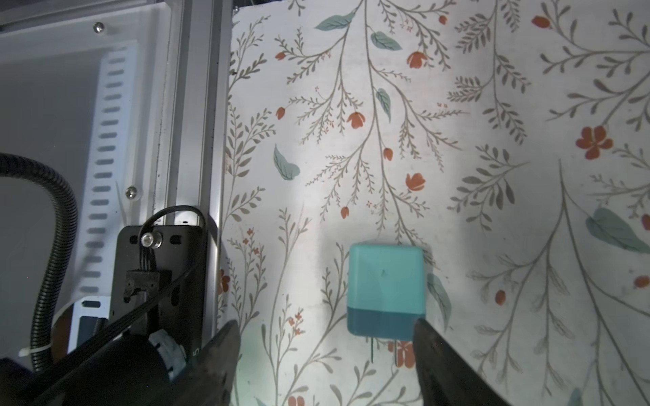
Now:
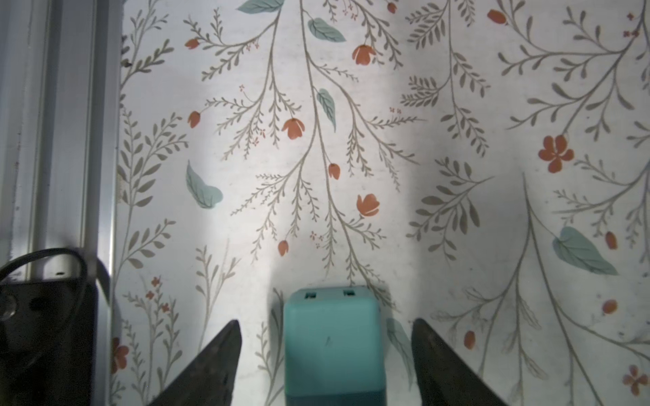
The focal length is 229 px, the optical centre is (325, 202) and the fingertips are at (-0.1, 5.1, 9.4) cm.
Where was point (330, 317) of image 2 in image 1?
[385, 258]
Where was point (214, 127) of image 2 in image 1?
[295, 119]
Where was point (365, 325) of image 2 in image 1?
[412, 267]
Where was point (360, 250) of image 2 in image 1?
[407, 217]
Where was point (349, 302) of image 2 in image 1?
[400, 249]
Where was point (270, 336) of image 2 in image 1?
[332, 278]
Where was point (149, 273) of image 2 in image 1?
[245, 225]
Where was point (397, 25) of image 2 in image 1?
[447, 34]
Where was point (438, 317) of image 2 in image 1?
[473, 276]
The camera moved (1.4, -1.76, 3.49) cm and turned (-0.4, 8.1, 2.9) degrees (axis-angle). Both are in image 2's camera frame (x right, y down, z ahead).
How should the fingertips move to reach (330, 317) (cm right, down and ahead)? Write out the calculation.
Match in image 1: (385, 258)
Lens distortion: small
Corrected for the turn = (385, 258) rotated by (0.4, -8.1, -2.9) degrees = (354, 253)
Shift in y = 253 − 317 = -64 px
Pixels from centre = 253 − 202 = 51 px
Depth = (focal length × move down − pixels from centre × move ahead) ÷ shift = (229 × (-1.76) − 51 × 3.49) ÷ (-64) = (-403.04 − 177.99) ÷ (-64) = -581.03 ÷ (-64) = 9.1 cm
Right of the camera ≈ 0.2 cm
Down from the camera ≈ 4.3 cm
From the fingertips = (right, down, depth) − fingertips = (0.2, 4.3, 9.1) − (-0.1, 5.1, 9.4) = (0.3, -0.8, -0.3) cm
Between the fingers? yes
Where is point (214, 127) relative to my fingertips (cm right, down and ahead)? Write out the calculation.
Match in image 1: (295, 119)
Lens distortion: small
Corrected for the turn = (295, 119) rotated by (0.4, -8.1, -2.9) degrees = (257, 117)
Shift in x = 257 − 214 = 43 px
Pixels from centre = 257 − 325 = -68 px
Depth = (focal length × move right − pixels from centre × move ahead) ÷ shift = (229 × 1.4 − (-68) × 3.49) ÷ 43 = (320.6 − (-237.32)) ÷ 43 = 557.92 ÷ 43 = 13.0 cm
Right of the camera ≈ -6.3 cm
Down from the camera ≈ -4.0 cm
From the fingertips = (right, down, depth) − fingertips = (-6.3, -4.0, 13.0) − (-0.1, 5.1, 9.4) = (-6.2, -9.1, 3.6) cm
Between the fingers? no
